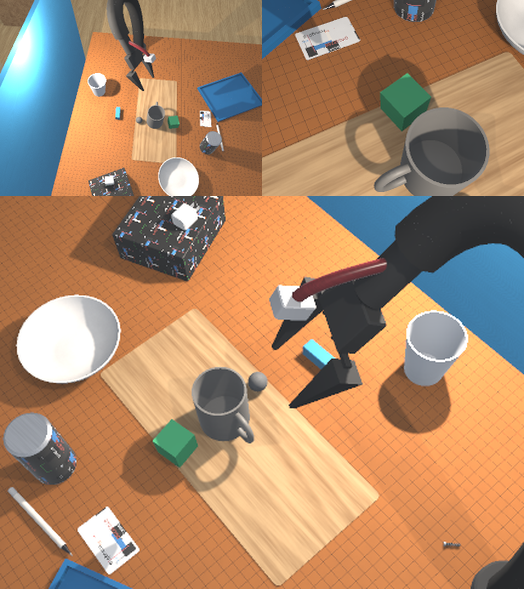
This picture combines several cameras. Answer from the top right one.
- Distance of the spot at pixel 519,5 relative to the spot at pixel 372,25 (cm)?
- 24.3 cm
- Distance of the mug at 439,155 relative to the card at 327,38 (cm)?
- 24.4 cm
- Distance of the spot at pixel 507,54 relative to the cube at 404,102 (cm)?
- 20.1 cm
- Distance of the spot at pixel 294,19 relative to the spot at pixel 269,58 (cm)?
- 7.0 cm
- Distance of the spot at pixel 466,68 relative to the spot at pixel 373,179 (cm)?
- 21.2 cm
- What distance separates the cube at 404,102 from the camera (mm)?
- 338 mm
